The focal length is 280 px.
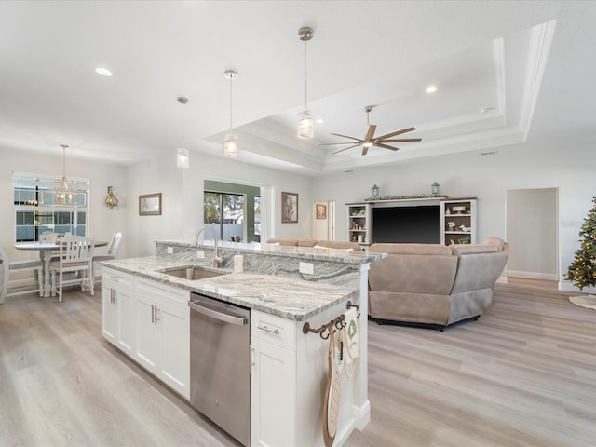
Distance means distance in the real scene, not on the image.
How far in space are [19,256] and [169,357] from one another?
5518 millimetres

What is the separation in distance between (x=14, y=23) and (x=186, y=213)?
11.4 feet

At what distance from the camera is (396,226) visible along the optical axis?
6.80m

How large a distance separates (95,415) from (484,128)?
6312mm

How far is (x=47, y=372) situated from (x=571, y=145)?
7.94 meters

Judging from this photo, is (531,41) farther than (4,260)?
No

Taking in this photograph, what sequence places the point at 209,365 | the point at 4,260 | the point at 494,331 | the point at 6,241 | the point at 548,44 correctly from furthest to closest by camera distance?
the point at 6,241 → the point at 4,260 → the point at 494,331 → the point at 548,44 → the point at 209,365

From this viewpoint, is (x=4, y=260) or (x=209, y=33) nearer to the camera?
(x=209, y=33)

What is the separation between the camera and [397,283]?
11.0 ft

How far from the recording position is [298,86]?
2736 mm

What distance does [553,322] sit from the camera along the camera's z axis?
3482mm

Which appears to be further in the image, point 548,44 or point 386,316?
point 386,316

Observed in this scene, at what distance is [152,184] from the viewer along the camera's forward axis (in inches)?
230

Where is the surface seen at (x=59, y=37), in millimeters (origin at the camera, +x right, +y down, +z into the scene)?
(-1769, -1376, 2066)

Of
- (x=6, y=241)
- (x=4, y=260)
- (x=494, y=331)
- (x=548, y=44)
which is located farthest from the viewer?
(x=6, y=241)

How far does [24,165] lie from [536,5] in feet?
24.9

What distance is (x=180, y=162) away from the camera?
10.1 ft

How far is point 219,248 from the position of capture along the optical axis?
8.57 feet

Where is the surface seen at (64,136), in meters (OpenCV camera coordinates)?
(-3.67, -1.37, 4.39)

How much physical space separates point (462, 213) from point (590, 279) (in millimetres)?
2251

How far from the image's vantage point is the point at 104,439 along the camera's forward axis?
1.68 metres

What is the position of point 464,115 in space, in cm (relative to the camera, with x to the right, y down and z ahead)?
(281, -183, 471)

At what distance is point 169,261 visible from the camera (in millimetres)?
3053
